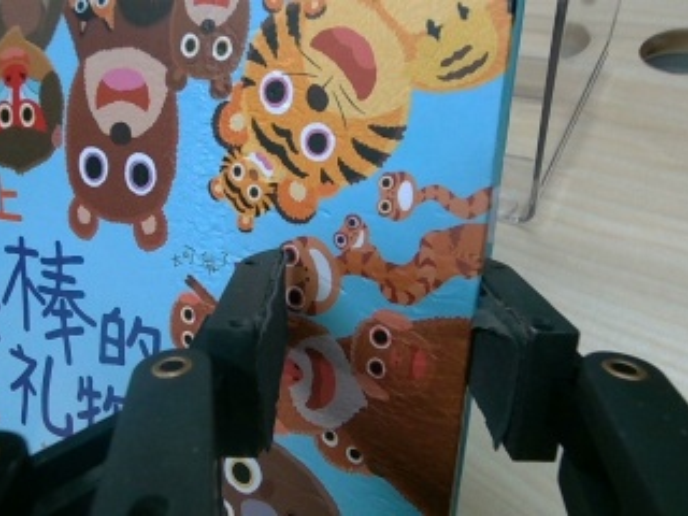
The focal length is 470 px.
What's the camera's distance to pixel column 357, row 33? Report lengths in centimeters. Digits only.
8.4
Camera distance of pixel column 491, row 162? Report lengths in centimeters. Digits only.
7.9
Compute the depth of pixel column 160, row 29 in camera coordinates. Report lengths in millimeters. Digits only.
100
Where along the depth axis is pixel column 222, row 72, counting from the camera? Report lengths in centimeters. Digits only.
9.6
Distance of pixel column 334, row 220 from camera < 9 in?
yes
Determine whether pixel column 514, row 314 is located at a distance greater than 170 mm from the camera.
no
